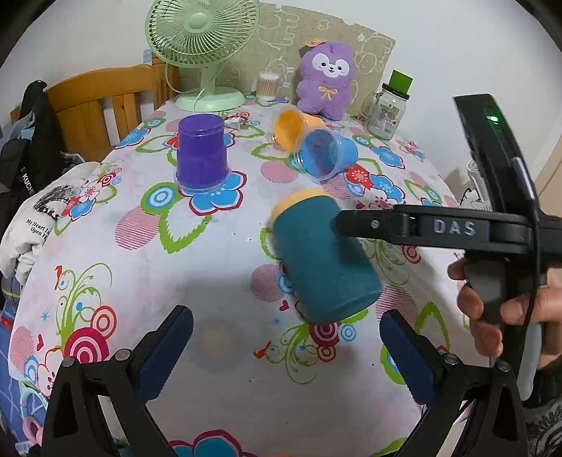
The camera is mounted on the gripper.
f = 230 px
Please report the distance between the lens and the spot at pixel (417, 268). The depth of the spot at pixel (417, 268) is 0.244 meters.
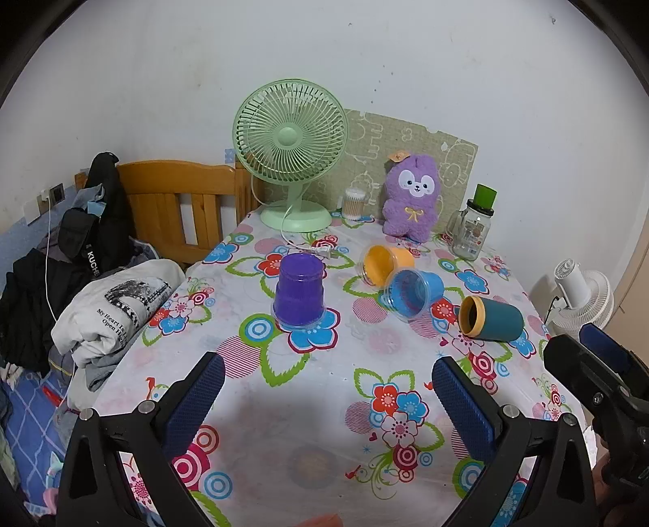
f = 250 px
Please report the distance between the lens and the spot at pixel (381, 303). The depth of the spot at pixel (381, 303) is 0.389 meters.
